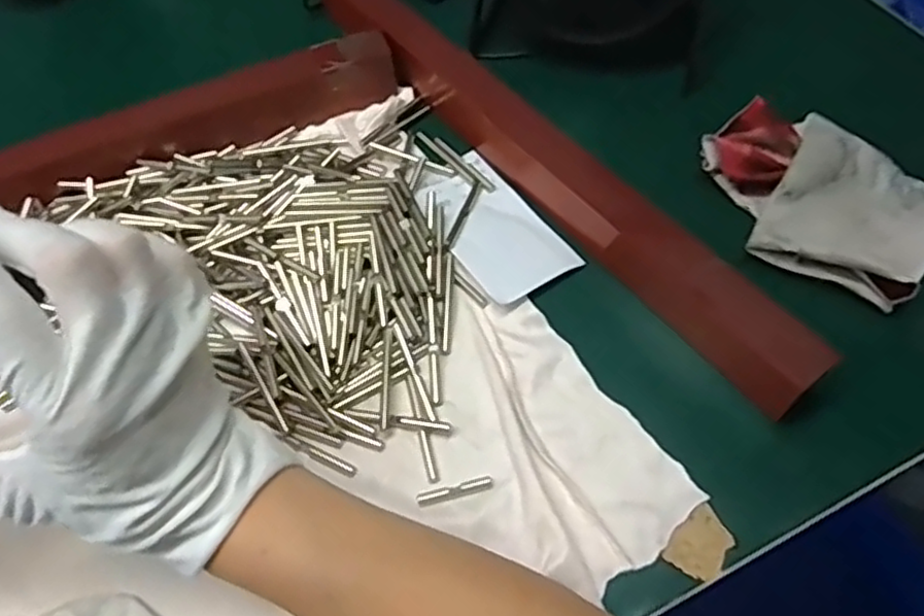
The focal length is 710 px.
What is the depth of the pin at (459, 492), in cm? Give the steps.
Edge pixels: (416, 500), (493, 481)
True size ≈ 3.6 cm
Size in the image = √((493 - 416)² + (500 - 481)²) = 79 px
Distance from the camera = focal length · true size / size in the image = 710 · 3.6 / 79 = 32.4 cm
